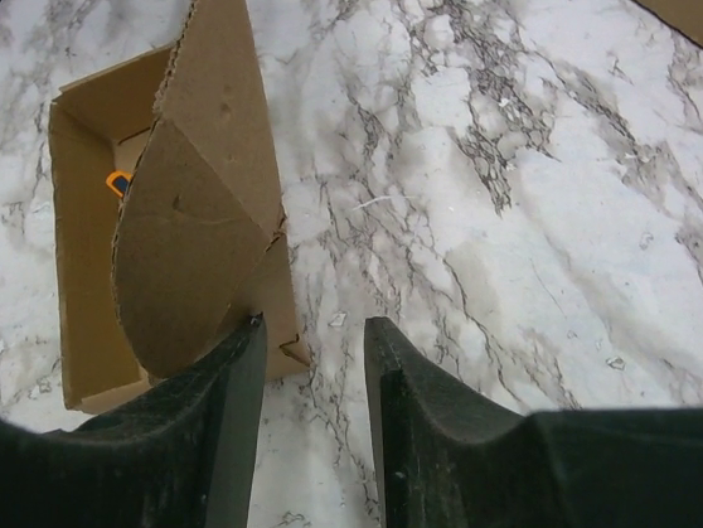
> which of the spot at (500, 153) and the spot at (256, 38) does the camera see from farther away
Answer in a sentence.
Of the two, the spot at (500, 153) and the spot at (256, 38), the farther is the spot at (256, 38).
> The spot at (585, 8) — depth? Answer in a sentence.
As far as I can tell, the spot at (585, 8) is 38.2 cm from the camera.
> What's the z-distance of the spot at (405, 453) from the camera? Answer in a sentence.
From the lens, the spot at (405, 453) is about 7.1 cm away.
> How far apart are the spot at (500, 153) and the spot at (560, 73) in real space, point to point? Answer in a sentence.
The estimated distance from the spot at (560, 73) to the spot at (500, 153) is 8.7 cm.
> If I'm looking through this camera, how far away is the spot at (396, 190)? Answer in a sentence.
Relative to the camera, the spot at (396, 190) sits at a depth of 30.9 cm.
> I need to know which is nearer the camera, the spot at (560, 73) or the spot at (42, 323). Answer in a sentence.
From the camera's viewpoint, the closer of the spot at (560, 73) and the spot at (42, 323) is the spot at (42, 323).
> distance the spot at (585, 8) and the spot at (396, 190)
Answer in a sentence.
The distance of the spot at (585, 8) from the spot at (396, 190) is about 22.6 cm.
